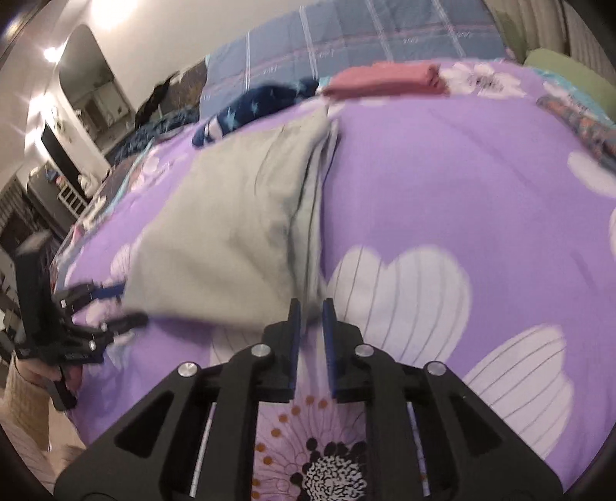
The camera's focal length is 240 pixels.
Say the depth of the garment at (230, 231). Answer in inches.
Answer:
I'd say 7.0in.
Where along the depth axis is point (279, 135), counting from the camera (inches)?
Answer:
It's roughly 11.4in from the lens.
